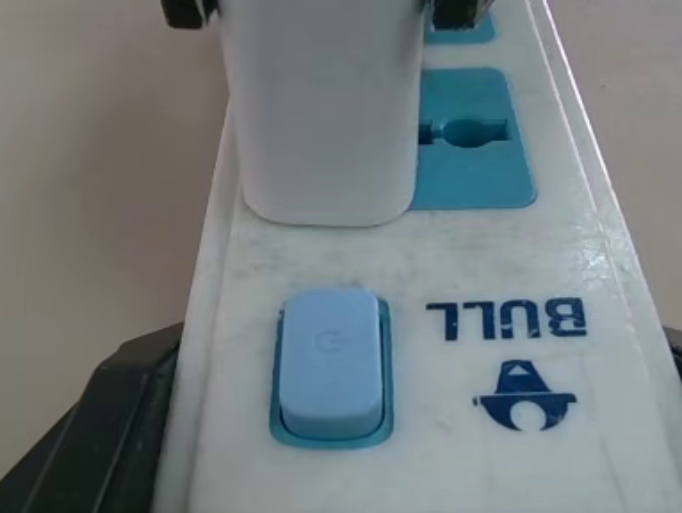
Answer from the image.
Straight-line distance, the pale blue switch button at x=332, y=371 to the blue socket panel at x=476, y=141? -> about 0.051 metres
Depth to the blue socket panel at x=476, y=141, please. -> about 0.110 metres
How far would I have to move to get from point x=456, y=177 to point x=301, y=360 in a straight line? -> about 0.039 metres
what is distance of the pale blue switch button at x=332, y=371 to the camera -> about 0.075 metres
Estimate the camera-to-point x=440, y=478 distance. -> about 0.071 metres
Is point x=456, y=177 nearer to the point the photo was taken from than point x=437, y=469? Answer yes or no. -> no
